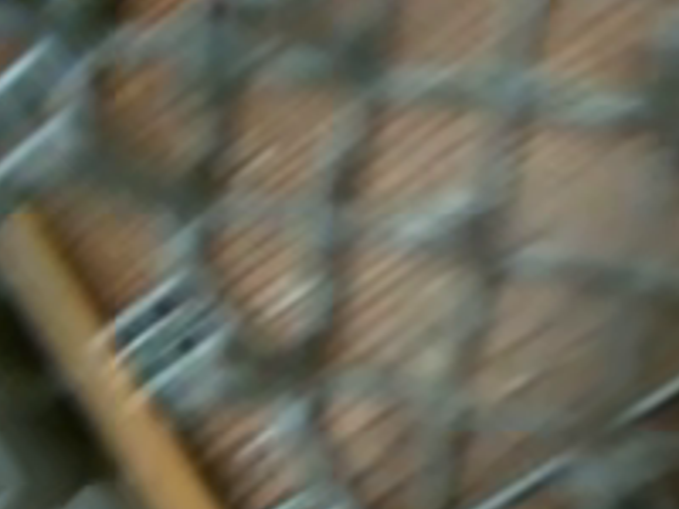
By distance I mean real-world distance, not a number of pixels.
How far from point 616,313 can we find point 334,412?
7.4 centimetres

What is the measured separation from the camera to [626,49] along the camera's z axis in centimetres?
27.4

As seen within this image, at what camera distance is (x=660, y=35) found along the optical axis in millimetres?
271

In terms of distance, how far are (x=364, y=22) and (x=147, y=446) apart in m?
0.12

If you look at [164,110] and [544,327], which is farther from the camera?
[164,110]

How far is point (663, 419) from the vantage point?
0.26 meters

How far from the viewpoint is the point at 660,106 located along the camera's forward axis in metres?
0.27

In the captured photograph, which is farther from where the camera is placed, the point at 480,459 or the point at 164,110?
the point at 164,110

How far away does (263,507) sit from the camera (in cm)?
27.8

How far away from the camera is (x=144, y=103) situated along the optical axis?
296 mm

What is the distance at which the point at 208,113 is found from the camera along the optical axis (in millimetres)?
293

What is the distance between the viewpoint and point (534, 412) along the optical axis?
0.27m

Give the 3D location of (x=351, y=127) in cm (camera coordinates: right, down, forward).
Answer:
(0.3, -3.2, 28.6)

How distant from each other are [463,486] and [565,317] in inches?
1.92

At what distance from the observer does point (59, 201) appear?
29.5 centimetres

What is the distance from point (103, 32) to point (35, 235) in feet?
0.18

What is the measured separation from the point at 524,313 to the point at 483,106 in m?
0.05

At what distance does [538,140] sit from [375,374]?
0.07 m

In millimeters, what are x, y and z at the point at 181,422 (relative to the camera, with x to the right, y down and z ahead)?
(-41, 44, 283)

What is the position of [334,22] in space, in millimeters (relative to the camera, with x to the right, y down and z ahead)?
(-1, -58, 289)
